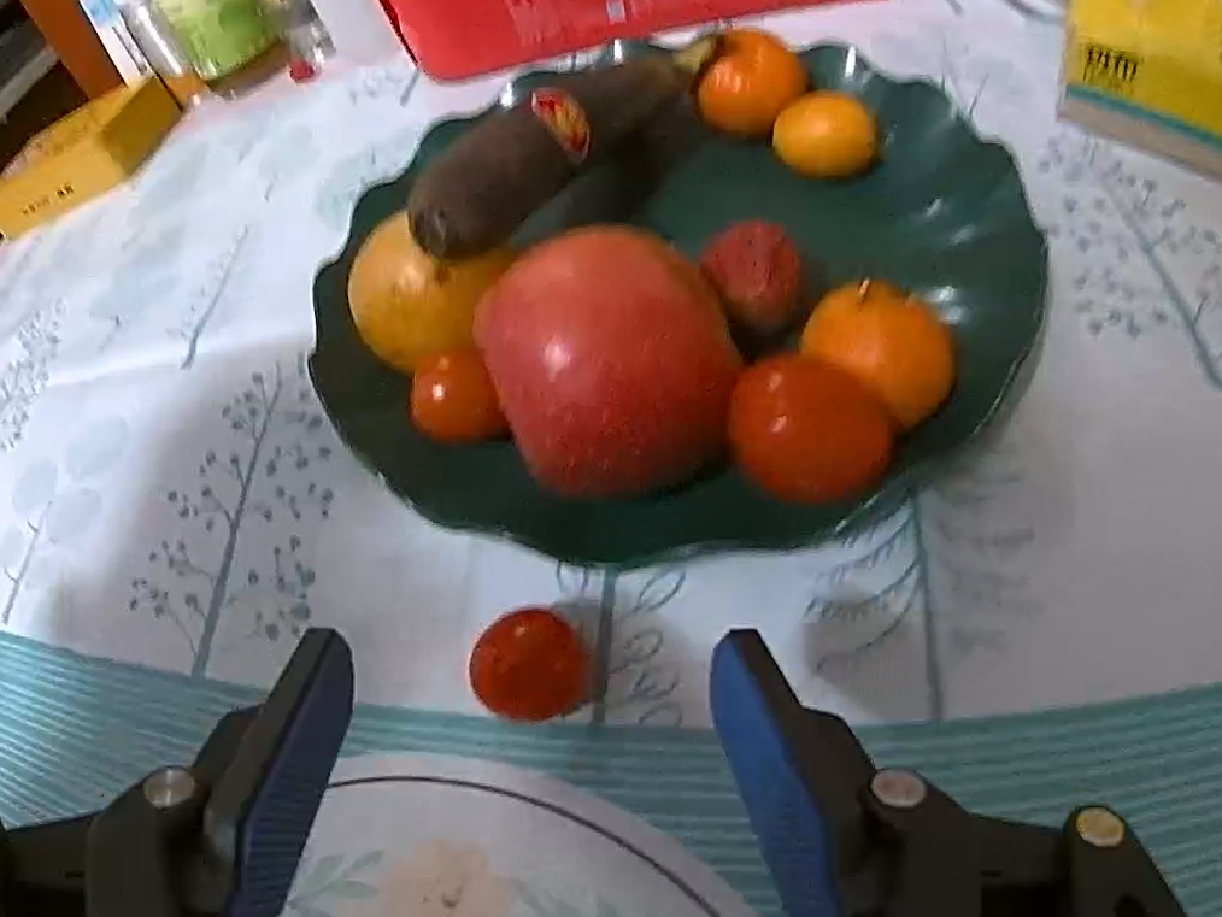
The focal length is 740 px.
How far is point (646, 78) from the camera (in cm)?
22.8
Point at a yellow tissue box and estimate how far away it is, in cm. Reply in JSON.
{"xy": [89, 151], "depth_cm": 44.0}
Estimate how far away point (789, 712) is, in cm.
9.2
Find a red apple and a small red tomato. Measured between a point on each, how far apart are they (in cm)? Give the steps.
Red apple: pixel (611, 357), depth ≈ 14.8 cm
Small red tomato: pixel (530, 666), depth ≈ 15.8 cm
Difference across the image ≈ 6.9 cm
Depth difference = 15.8 - 14.8 = 1.0 cm
Distance = √(difference across the image² + depth difference²) = √(6.9² + 1.0²) = 7.0 cm
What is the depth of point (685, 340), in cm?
15.0
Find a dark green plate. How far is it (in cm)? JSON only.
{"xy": [939, 221], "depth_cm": 20.3}
